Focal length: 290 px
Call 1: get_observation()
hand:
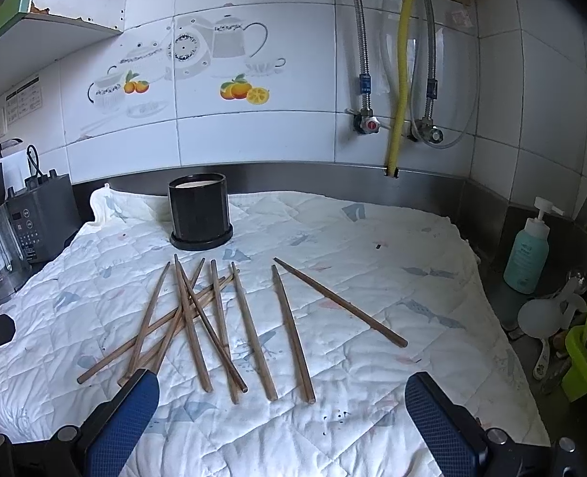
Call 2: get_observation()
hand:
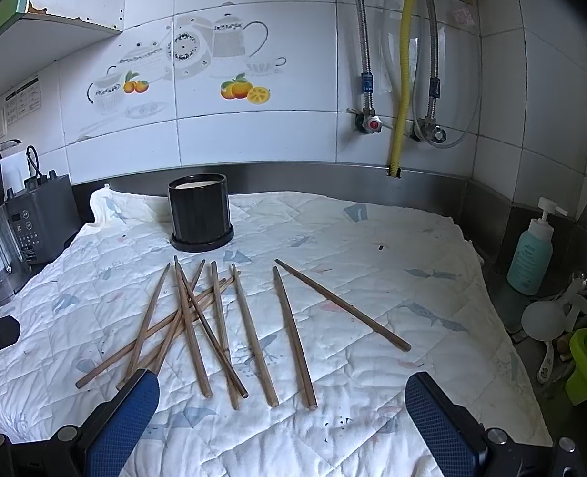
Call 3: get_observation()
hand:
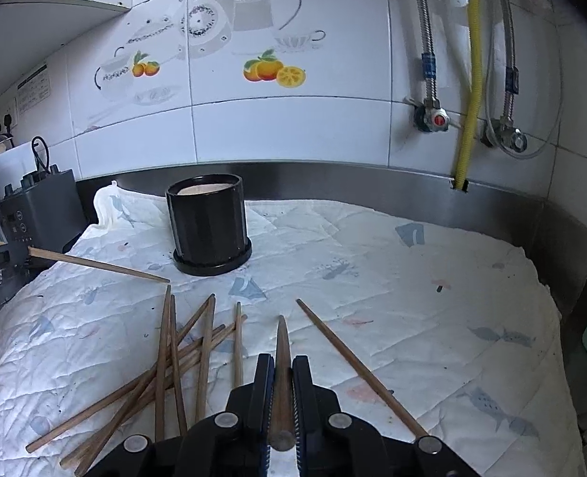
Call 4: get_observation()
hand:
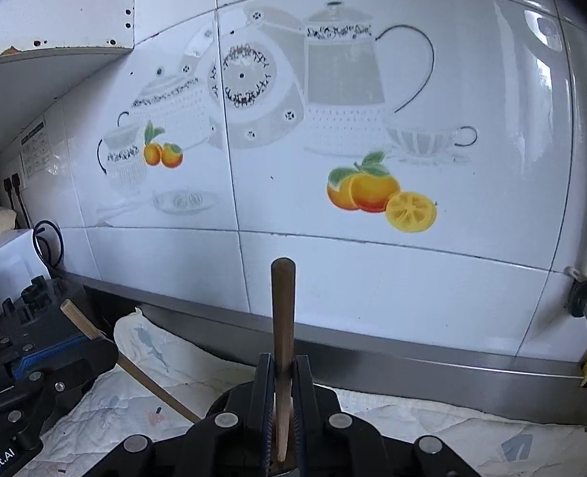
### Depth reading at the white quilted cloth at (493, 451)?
20.9 cm.

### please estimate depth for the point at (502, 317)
23.8 cm.

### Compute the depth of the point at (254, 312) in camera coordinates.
35.3 cm.

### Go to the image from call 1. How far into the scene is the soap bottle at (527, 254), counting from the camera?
36.9 cm.

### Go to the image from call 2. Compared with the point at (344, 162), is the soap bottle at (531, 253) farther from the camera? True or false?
False.

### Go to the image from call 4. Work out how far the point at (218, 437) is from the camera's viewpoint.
6.1 cm.

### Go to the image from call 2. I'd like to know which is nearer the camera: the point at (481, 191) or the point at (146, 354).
The point at (146, 354).

